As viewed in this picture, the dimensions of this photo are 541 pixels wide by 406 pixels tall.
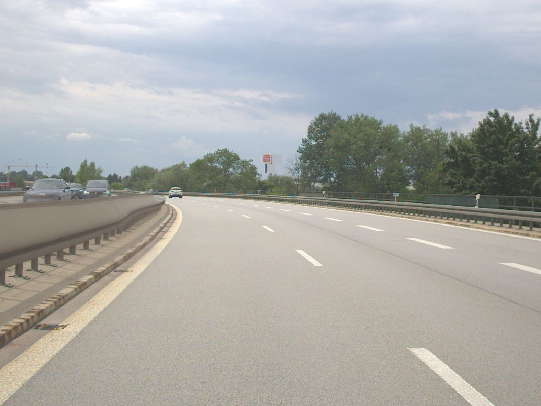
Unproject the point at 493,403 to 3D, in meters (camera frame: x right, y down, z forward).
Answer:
(1.54, 1.37, 8.12)

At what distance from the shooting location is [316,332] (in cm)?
1218

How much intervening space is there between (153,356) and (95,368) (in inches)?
31.1

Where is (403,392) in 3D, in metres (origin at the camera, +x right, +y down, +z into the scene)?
(0.96, 1.36, 8.54)

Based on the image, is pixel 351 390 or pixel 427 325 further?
pixel 427 325

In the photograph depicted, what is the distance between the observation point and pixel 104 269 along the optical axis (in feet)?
63.5

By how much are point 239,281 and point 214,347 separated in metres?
7.57

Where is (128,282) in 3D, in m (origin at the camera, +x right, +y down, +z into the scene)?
(-2.20, 1.23, 18.22)

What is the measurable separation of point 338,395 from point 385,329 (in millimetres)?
3934

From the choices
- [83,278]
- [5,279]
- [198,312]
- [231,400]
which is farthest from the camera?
[83,278]

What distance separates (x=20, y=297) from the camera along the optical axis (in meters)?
13.9

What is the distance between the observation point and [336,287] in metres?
17.3

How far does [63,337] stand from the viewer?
1159cm

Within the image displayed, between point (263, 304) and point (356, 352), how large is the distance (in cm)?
435

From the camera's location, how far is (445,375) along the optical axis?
9.28 meters

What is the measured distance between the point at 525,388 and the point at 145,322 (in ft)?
17.2

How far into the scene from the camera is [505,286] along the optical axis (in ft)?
58.1

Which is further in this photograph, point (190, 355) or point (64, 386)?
point (190, 355)

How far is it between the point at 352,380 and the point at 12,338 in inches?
145

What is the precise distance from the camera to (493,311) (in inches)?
553

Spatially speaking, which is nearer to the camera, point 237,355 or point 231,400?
point 231,400

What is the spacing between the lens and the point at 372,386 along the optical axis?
881 centimetres

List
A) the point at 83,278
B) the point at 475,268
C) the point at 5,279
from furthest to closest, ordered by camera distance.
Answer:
the point at 475,268, the point at 83,278, the point at 5,279
